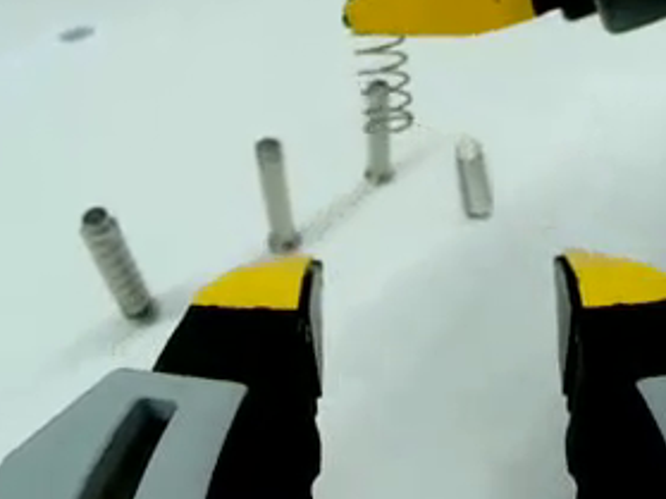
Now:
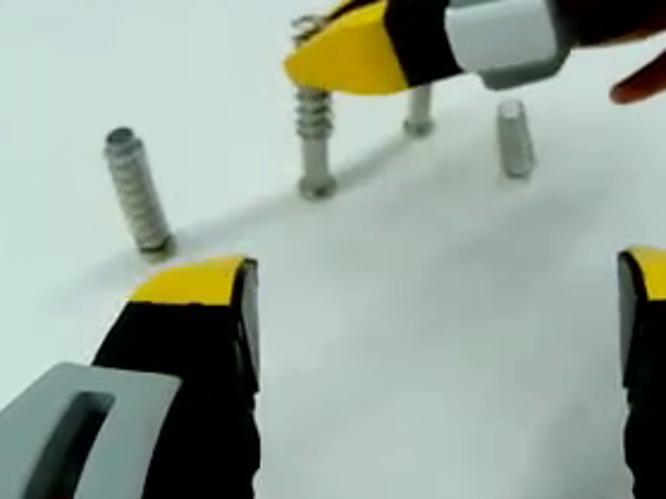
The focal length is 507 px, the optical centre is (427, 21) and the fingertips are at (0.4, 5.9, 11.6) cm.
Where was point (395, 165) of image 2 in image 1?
[358, 214]
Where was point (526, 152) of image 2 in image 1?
[485, 193]
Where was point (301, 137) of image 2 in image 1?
[266, 194]
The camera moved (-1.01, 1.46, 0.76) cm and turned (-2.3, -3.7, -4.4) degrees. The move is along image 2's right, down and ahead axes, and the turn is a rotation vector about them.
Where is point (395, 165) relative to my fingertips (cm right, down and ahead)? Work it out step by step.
Match in image 1: (358, 214)
Lens distortion: too large to triangulate
Estimated depth ≈ 23.7 cm
Right of the camera ≈ -1.6 cm
Down from the camera ≈ 7.0 cm
From the fingertips = (right, down, depth) - fingertips = (-1.6, 7.0, 23.7) - (0.4, 5.9, 11.6) = (-2.0, 1.1, 12.1) cm
Between the fingers? no
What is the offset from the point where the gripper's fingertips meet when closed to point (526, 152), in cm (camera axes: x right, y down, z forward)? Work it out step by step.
Match in image 1: (485, 193)
Lens distortion: too large to triangulate
Estimated depth ≈ 24.3 cm
Right of the camera ≈ 4.9 cm
Down from the camera ≈ 6.5 cm
From the fingertips = (right, down, depth) - fingertips = (4.9, 6.5, 24.3) - (0.4, 5.9, 11.6) = (4.5, 0.6, 12.7) cm
Between the fingers? no
